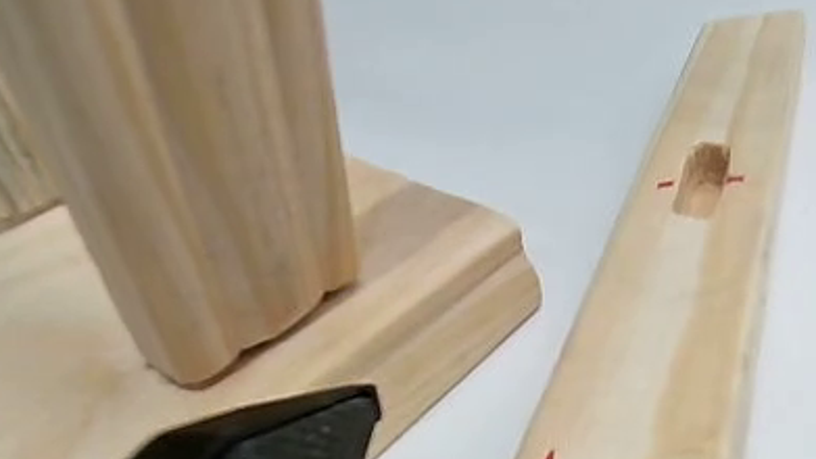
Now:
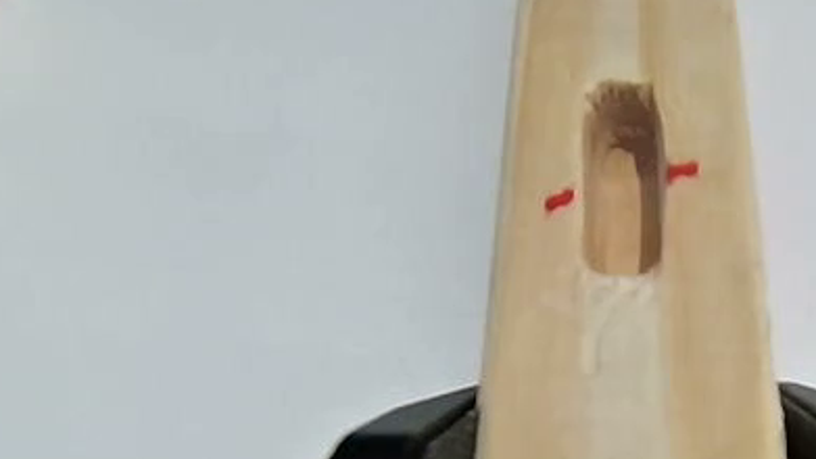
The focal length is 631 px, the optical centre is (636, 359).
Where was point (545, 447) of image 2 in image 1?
moved
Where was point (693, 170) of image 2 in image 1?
moved
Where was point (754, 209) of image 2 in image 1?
moved
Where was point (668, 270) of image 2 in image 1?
moved
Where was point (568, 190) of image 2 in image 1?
moved
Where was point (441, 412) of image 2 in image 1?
on the gripper
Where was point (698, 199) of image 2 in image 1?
moved
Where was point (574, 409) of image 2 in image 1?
moved
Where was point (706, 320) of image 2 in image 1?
moved
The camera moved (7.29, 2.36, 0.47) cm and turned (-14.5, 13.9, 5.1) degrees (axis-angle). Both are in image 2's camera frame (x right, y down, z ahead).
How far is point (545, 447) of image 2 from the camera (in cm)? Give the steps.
Same point in image 1: it moved, so can't triangulate
Depth ~ 7.7 cm
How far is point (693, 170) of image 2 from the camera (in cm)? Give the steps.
Same point in image 1: it moved, so can't triangulate
Depth ~ 9.3 cm
